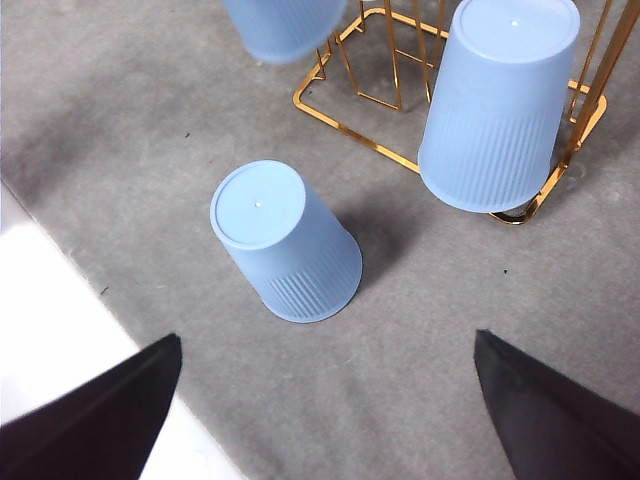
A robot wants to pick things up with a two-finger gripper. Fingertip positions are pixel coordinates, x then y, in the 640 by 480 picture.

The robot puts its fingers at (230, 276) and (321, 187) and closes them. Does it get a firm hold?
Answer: Yes

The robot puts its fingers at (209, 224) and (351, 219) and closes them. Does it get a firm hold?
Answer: Yes

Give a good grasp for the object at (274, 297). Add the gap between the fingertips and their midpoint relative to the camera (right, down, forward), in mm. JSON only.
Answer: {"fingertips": [[225, 279], [337, 195]], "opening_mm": 81, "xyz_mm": [-26, -1, 261]}

